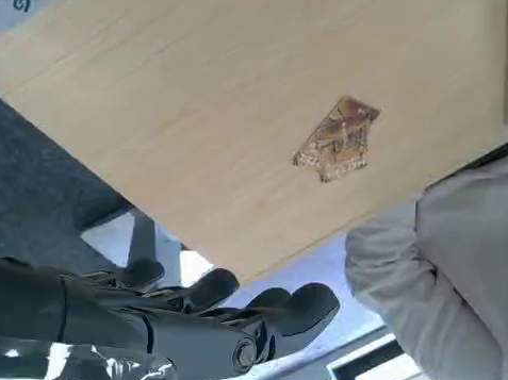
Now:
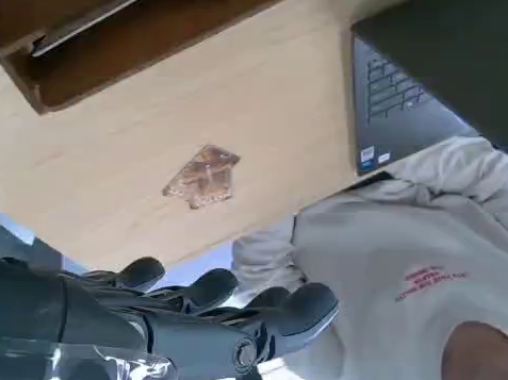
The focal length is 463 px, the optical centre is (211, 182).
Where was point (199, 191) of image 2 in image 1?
[332, 158]
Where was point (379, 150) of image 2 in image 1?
out of view
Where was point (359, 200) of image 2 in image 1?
[489, 176]
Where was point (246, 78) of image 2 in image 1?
[395, 2]
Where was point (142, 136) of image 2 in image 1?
[274, 88]
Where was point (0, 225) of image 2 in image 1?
[91, 246]
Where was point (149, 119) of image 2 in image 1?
[283, 65]
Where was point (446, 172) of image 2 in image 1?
out of view
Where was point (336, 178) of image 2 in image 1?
[487, 134]
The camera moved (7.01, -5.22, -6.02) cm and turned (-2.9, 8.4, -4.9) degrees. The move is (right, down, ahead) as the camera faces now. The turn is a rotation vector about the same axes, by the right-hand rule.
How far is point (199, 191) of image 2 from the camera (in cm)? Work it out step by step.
Same point in image 1: (332, 158)
Lens distortion: small
Corrected for the turn = (332, 158) rotated by (2.9, -8.4, 4.9) degrees = (265, 143)
Shift in x = 265 - 199 = 66 px
Pixels from centre = 265 - 211 = 54 px
Depth = (focal length * move right - pixels from centre * move ahead) / shift = (463 * 7.01 - 54 * (-6.02)) / 66 = (3245.63 - (-325.08)) / 66 = 3570.71 / 66 = 54.1 cm
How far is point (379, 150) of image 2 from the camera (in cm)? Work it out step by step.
Same point in image 1: out of view, so can't triangulate
Depth ≈ 58.0 cm
